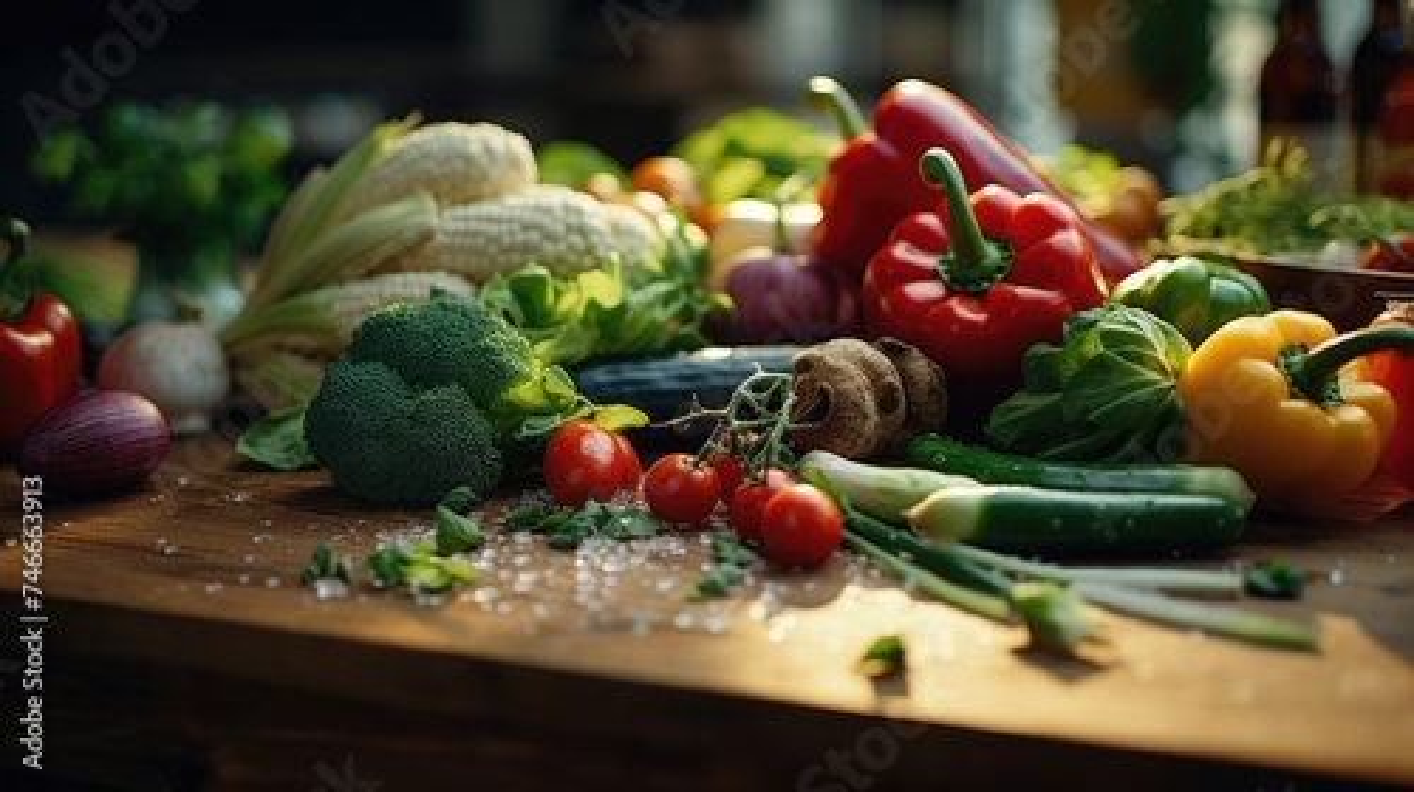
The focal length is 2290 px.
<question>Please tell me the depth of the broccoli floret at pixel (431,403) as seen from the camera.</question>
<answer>0.906 metres</answer>
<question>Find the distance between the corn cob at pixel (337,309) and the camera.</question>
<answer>1.035 metres</answer>
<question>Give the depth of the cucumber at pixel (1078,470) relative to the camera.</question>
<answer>0.865 metres</answer>
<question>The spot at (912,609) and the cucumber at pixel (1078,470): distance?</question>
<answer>0.115 metres</answer>
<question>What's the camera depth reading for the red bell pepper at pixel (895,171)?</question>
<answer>1.067 metres</answer>
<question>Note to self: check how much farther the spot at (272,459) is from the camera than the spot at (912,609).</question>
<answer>0.186 metres</answer>
